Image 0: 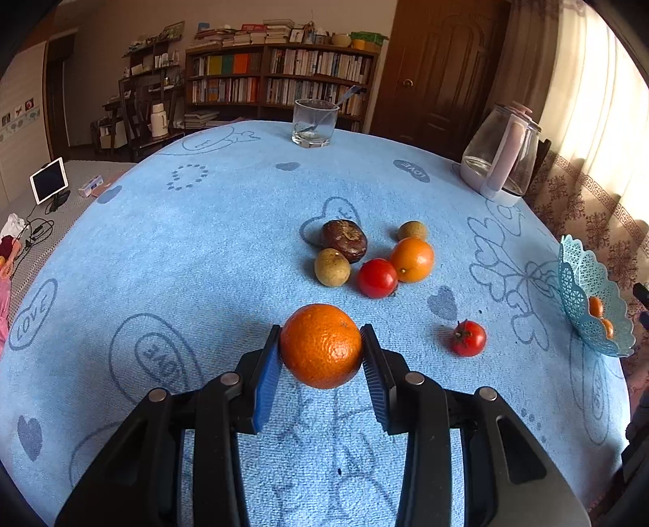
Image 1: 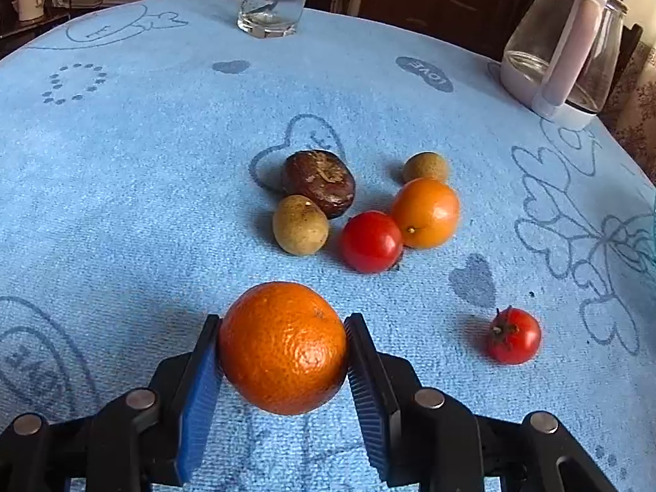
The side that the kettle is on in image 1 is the left.
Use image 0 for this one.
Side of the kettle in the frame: left.
